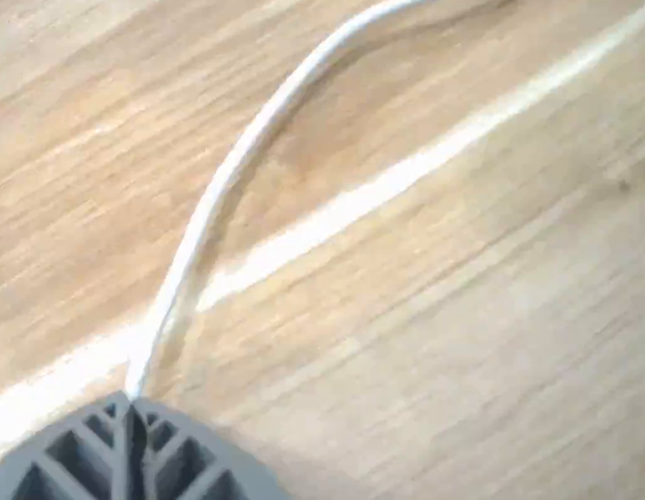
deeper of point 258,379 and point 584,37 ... point 584,37
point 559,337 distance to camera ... 13.2 cm
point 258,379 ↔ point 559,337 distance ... 6.0 cm
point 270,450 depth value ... 12.4 cm
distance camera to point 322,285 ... 13.9 cm
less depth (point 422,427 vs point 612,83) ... point 422,427
